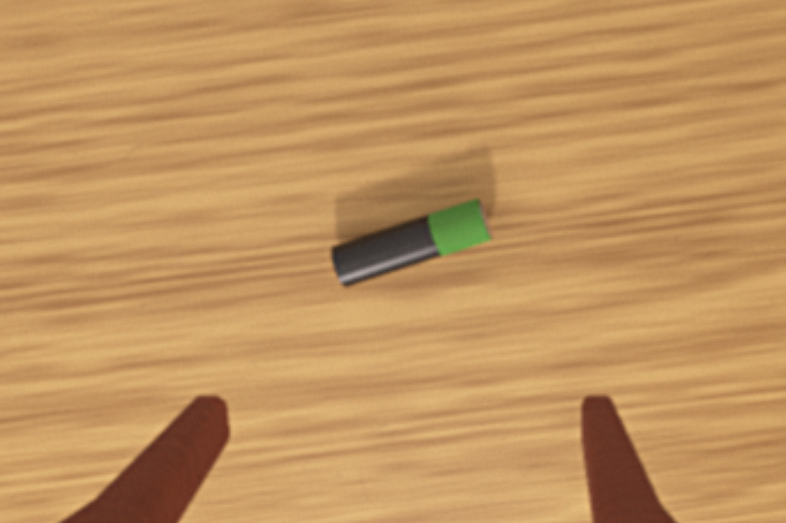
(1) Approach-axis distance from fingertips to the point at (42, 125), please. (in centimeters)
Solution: 12.9 centimeters
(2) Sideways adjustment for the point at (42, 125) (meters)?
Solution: Left: 0.128 meters
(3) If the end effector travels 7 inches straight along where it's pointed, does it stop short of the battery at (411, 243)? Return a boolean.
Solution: False
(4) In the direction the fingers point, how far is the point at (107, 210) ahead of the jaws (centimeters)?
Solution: 13.0 centimeters
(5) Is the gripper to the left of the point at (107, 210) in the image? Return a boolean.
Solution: False
